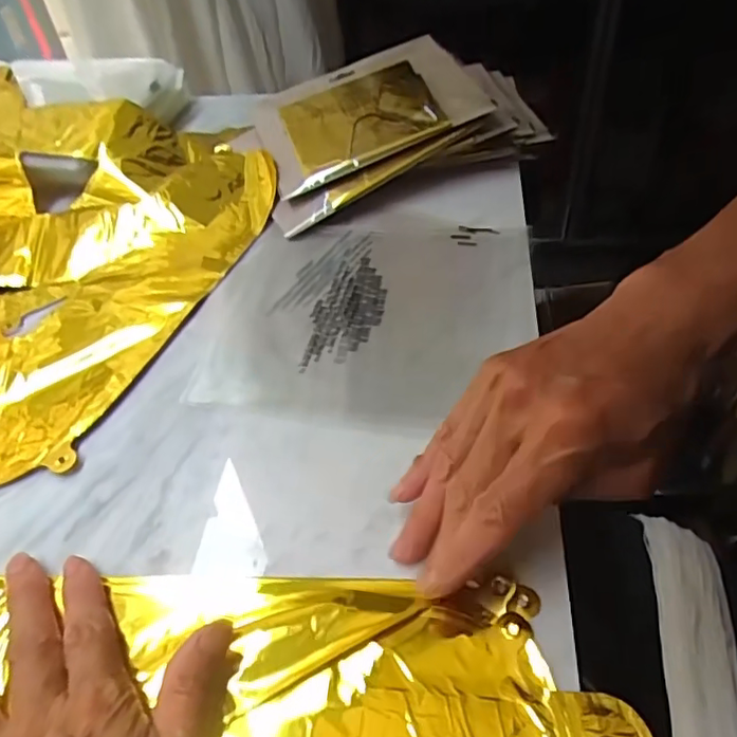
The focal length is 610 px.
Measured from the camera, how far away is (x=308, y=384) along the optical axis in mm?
391

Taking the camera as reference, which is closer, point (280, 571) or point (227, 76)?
point (280, 571)

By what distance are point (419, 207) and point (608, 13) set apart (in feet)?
2.233

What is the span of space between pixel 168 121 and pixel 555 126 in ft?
2.479

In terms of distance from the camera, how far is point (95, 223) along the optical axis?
1.708 ft

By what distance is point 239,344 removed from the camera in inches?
16.66

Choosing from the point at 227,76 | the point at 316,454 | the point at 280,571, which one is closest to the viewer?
the point at 280,571

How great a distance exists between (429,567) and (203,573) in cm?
11.3

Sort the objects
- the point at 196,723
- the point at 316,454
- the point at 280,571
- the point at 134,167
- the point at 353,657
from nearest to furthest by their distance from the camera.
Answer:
the point at 196,723, the point at 353,657, the point at 280,571, the point at 316,454, the point at 134,167

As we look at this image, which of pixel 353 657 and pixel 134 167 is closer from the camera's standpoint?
pixel 353 657

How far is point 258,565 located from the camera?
0.993 feet

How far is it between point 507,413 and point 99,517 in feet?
0.742

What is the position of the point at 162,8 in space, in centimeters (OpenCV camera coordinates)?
(-26.8, -46.8, 81.3)

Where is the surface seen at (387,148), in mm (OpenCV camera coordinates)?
(16, -186, 524)

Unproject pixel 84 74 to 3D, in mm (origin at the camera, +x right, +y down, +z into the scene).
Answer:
(-332, -343, 727)

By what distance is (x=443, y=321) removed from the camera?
17.05 inches

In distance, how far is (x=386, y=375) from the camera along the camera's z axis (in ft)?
1.292

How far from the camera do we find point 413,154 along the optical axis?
0.522m

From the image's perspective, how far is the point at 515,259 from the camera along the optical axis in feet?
1.541

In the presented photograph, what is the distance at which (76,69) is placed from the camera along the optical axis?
0.722m

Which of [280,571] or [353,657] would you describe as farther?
[280,571]

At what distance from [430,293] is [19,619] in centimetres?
31.5

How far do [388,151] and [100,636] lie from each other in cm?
41.8
